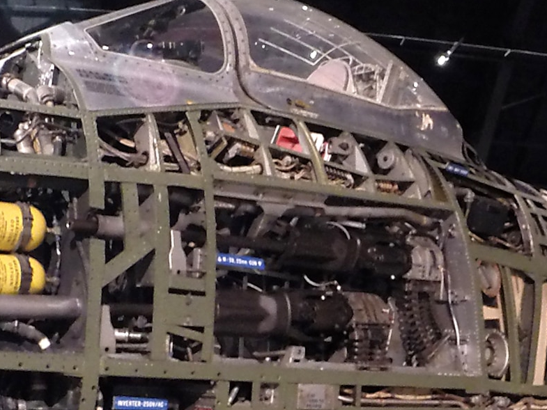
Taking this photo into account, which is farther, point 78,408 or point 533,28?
point 533,28

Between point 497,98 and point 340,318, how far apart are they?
12.7m

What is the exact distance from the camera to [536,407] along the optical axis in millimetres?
6274

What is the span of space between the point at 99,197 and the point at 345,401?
180 cm

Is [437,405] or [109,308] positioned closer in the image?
[109,308]

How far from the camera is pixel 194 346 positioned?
4575mm

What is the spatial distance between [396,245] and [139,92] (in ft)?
6.01

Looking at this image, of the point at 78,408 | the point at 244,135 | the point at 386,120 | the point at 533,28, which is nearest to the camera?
the point at 78,408

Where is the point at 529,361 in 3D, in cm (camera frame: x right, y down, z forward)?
(167, 103, 620)

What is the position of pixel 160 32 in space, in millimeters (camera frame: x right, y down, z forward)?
(-680, -1038, 5483)

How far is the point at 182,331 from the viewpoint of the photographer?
4.47 m

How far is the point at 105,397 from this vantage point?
4.53 meters

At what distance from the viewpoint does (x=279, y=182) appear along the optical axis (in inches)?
194

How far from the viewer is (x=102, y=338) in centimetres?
428

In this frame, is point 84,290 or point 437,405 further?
point 437,405

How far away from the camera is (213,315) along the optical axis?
4.58 m

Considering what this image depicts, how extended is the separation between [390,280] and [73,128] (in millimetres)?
2262

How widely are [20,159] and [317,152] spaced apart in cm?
187

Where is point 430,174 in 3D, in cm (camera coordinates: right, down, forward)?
(100, -20, 601)

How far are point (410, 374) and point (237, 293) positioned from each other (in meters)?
1.18

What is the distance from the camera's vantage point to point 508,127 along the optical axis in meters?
18.7

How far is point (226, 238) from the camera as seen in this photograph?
4.80m

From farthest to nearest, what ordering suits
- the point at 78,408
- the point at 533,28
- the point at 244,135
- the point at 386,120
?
the point at 533,28 → the point at 386,120 → the point at 244,135 → the point at 78,408
